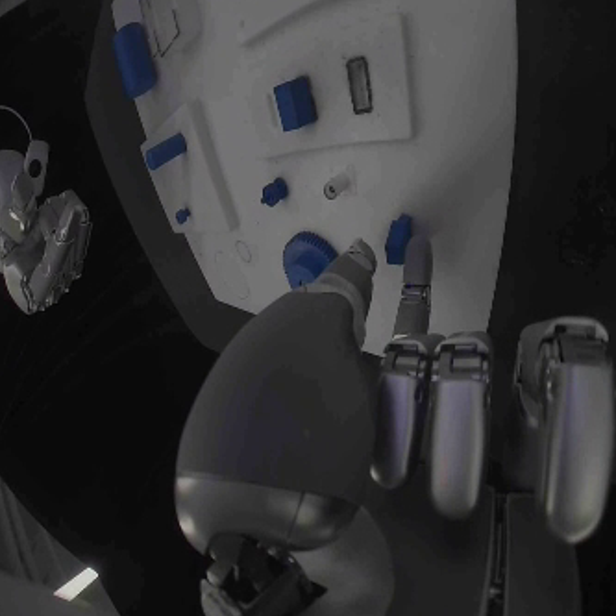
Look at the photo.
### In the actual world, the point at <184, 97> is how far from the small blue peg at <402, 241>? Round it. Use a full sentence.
The Euclidean distance from the point at <184, 97> to the small blue peg at <402, 241> measures 22 centimetres.

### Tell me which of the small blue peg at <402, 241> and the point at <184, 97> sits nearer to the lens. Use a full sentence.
Between the small blue peg at <402, 241> and the point at <184, 97>, the lens is nearest to the small blue peg at <402, 241>.

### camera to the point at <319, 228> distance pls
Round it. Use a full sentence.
In camera coordinates, the point at <319, 228> has a depth of 19 centimetres.

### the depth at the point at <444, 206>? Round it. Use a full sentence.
The camera's distance to the point at <444, 206> comes out to 12 centimetres.

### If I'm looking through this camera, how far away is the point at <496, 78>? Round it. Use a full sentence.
Measured from the camera, the point at <496, 78> is 7 centimetres away.

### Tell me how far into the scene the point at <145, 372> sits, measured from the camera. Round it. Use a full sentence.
The z-distance from the camera to the point at <145, 372> is 106 centimetres.

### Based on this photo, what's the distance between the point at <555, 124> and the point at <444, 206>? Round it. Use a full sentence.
The point at <555, 124> and the point at <444, 206> are 7 centimetres apart.

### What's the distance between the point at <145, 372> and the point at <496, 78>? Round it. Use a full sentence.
distance from the point at <145, 372> to the point at <496, 78> is roughly 134 centimetres

